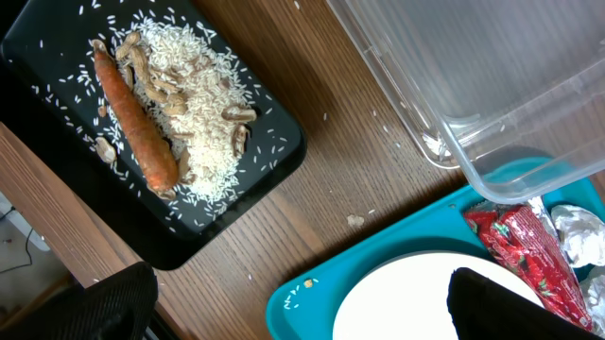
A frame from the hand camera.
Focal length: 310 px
Which side of the gripper, left or right, faces away from the carrot in the camera image?
right
If the carrot is handed over to where the red shiny wrapper sits, which way does it travel in the image, right or left?
right
Which way should the red shiny wrapper slide to reach the nearer side edge of the photo, left or right?
right
Calling sorted(objects, key=lambda o: o.y) on pixel coordinates with y pointing down, which is first, the red shiny wrapper or the carrot?
the carrot
Splitting the image down the middle, would the right piece hold more or less of the black tray at [164, 240] than the left piece?
less
Which way should the camera pan to push the black tray at [164, 240] further from the centre of the view, left or right?
right
